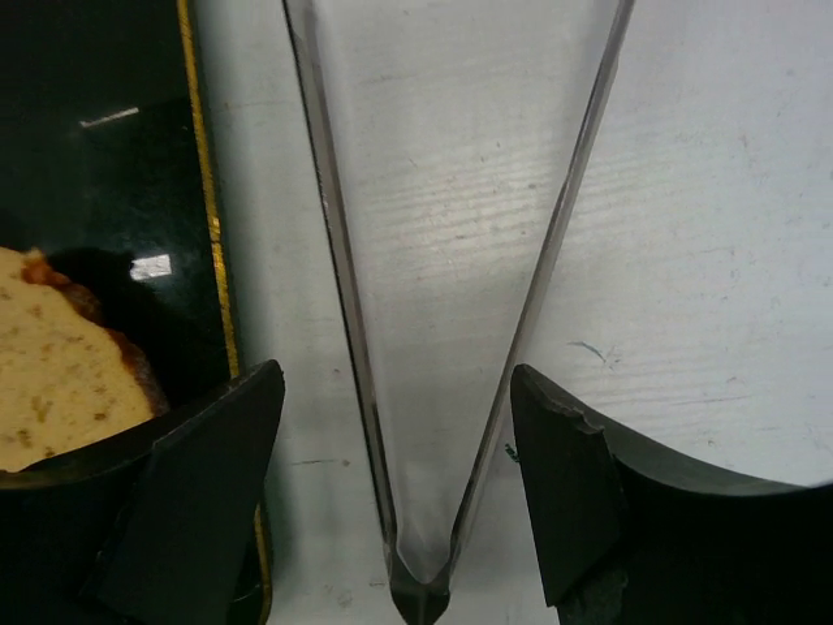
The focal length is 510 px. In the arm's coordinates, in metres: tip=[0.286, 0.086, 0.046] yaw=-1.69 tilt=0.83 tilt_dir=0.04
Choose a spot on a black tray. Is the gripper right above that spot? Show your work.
Black tray: pixel (108, 181)
Going straight down, the gripper lands at: (414, 360)
Error right in the picture ≈ -0.115 m
Error up in the picture ≈ 0.064 m
Picture right, in the arm's axes = (cos(yaw), sin(yaw)) = (cos(-1.69), sin(-1.69)) = (-0.119, -0.993)
Picture up, in the arm's axes = (-sin(yaw), cos(yaw)) = (0.993, -0.119)
Move = error right × picture right + error up × picture up = -0.115 × (-0.119, -0.993) + 0.064 × (0.993, -0.119) = (0.077, 0.107) m
Goal = tip + move = (0.286, 0.086) + (0.077, 0.107) = (0.363, 0.193) m
Distance to move = √(0.077² + 0.107²) = 0.132 m
Lined up (within 0.02 m)? 0.132 ≥ 0.02, so no
